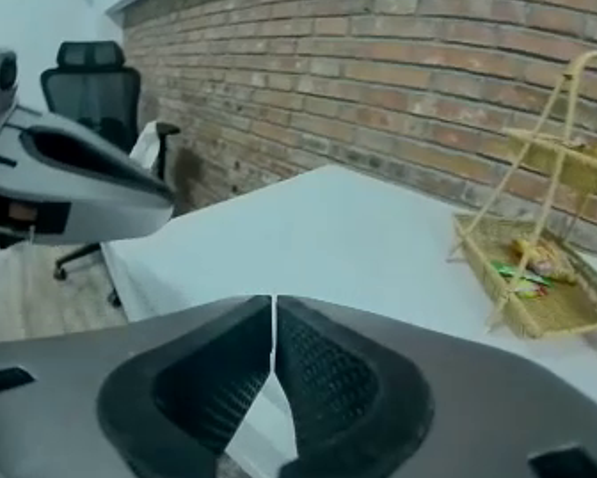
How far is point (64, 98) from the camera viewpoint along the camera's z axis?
88.0 cm

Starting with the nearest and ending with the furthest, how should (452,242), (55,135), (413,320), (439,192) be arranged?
(55,135)
(413,320)
(452,242)
(439,192)

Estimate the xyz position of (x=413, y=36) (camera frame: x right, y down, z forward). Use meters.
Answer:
(0.276, -0.442, 0.482)

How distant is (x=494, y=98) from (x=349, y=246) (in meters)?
0.441

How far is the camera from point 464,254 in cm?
41.0

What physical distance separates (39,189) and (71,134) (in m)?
0.067

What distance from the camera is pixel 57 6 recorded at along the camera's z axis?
0.970 metres

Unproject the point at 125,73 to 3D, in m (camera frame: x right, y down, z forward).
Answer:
(-0.879, -0.794, 1.025)

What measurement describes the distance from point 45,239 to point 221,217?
352 mm

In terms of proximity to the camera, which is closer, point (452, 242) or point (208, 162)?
point (452, 242)

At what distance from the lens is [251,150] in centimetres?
94.5

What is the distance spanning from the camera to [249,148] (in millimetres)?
944

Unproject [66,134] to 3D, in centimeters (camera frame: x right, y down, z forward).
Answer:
(-14.1, -5.6, 12.2)

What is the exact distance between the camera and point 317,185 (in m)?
0.610

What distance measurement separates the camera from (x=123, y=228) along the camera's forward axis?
128 mm

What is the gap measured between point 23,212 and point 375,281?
0.359 metres

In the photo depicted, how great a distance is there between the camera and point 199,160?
1.191 m

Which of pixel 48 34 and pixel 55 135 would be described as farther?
pixel 48 34

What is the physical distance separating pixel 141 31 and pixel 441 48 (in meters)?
1.680

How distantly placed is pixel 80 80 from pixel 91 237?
1.409m

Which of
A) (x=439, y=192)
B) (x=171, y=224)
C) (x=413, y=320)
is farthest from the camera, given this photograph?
(x=439, y=192)

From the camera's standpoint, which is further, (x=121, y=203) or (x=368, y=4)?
(x=368, y=4)

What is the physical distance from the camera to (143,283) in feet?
0.985
